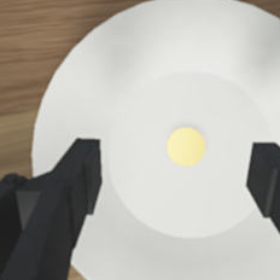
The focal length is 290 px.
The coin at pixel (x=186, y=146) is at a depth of 0.188 m.
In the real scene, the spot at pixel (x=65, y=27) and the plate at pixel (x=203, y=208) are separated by 0.151 m, point to point.
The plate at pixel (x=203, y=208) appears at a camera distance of 0.190 m.
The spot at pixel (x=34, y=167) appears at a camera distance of 0.173 m.
